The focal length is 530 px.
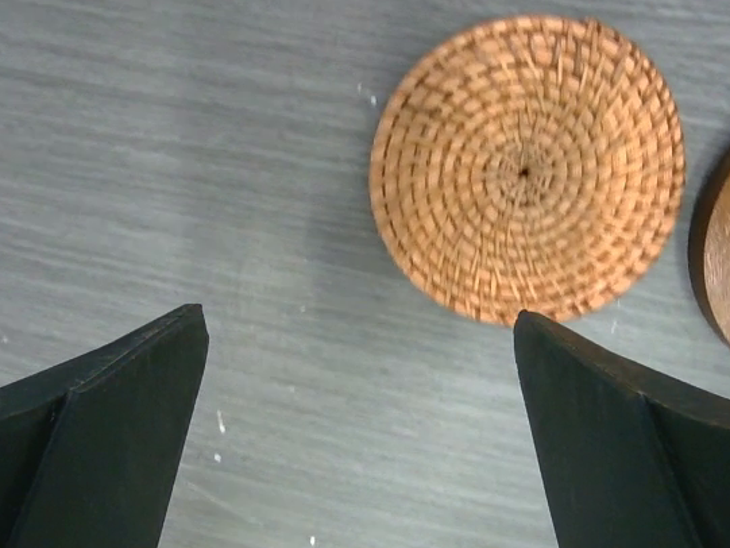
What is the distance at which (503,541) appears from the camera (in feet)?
0.73

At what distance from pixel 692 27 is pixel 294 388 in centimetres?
19.1

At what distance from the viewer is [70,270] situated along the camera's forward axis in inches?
8.48

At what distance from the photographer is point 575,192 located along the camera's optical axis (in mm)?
178

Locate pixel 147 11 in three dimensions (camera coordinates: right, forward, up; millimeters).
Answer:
(-78, 187, 95)

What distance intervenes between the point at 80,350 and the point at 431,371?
0.485ft

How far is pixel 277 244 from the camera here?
0.20 m

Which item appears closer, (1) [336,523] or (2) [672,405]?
(2) [672,405]

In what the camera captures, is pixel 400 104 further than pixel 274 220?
No

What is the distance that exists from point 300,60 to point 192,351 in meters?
0.11

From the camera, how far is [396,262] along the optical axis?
0.20m

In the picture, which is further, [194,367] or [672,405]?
[194,367]

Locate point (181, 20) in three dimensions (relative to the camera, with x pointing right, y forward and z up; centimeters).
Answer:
(-6.6, 18.6, 9.1)

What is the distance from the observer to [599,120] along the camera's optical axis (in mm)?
171

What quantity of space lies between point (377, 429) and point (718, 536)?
0.16 m

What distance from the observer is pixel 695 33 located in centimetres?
16.7

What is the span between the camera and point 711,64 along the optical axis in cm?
16.8

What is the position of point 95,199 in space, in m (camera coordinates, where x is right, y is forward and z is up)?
(-0.106, 0.206, 0.030)

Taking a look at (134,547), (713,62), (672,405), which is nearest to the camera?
(672,405)

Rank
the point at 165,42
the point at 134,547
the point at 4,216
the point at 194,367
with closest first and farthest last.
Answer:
the point at 134,547 < the point at 194,367 < the point at 165,42 < the point at 4,216

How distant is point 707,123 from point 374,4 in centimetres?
11.9

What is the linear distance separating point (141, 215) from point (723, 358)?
22.6 centimetres

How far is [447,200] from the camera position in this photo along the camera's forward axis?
18.5 centimetres
